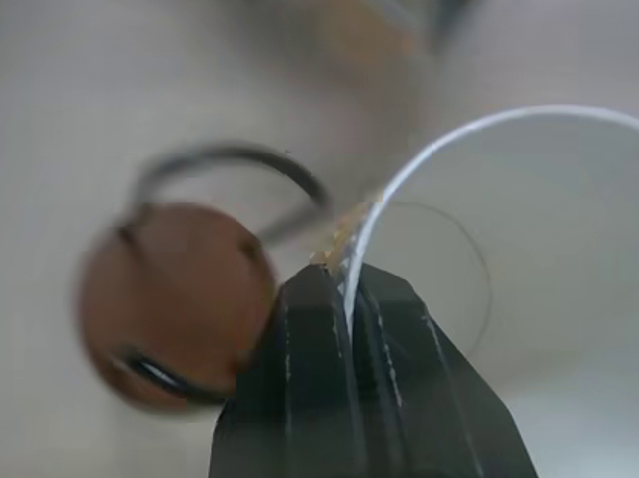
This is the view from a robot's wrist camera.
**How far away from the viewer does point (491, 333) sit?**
Looks like 6.1 inches.

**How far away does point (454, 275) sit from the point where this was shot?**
Close to 6.2 inches.

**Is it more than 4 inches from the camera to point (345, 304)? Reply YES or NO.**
NO

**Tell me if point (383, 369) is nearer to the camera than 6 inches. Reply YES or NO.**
YES

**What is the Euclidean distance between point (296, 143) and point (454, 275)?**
That's roughly 8.4 inches.

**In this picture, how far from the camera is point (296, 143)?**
Approximately 14.0 inches.

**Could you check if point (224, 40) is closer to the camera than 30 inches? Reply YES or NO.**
YES

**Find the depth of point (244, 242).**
13.0 inches.

